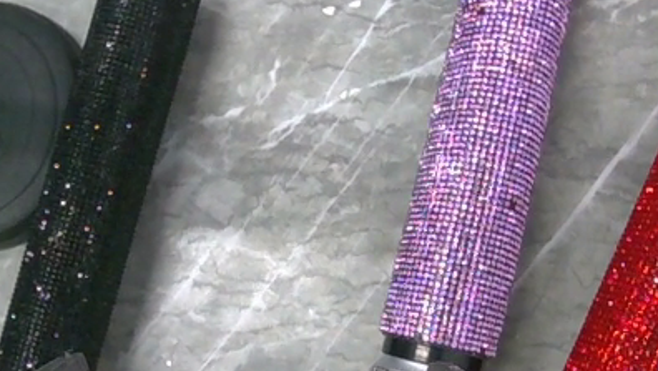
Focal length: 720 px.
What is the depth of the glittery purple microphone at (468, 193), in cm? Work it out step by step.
Actual size ≈ 3.8 cm
Opposite edges: (417, 180), (527, 209)
Size in the image = √((527 - 417)² + (209 - 180)²) = 114 px
Distance = focal length × actual size / size in the image = 720 × 3.8 / 114 = 24.0 cm
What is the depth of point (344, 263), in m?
0.285
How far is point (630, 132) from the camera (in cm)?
26.2
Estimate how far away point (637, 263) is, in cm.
22.8
